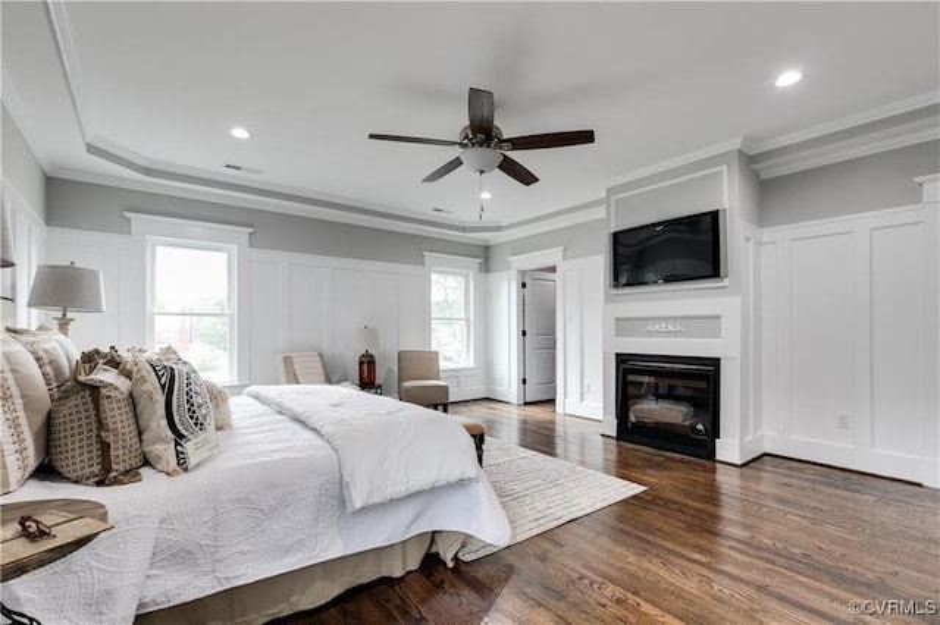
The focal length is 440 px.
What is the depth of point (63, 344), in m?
2.01
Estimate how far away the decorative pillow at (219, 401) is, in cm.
227.3
